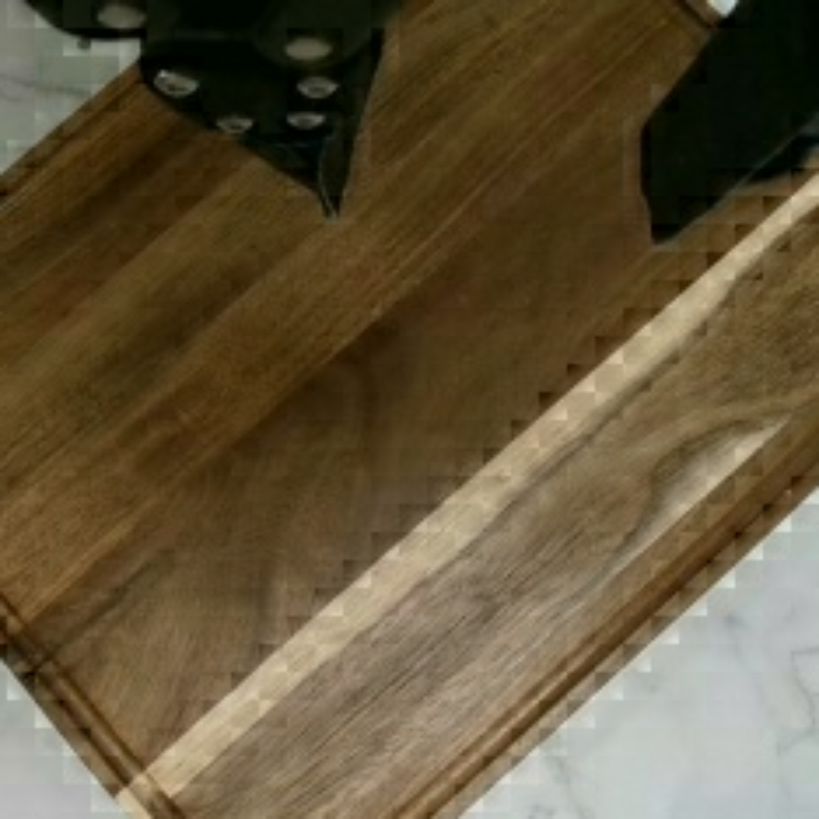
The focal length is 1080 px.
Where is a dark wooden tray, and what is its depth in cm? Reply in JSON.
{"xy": [316, 477], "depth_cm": 42.3}
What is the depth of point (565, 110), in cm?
44.4
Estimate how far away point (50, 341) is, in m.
0.438
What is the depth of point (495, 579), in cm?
41.5
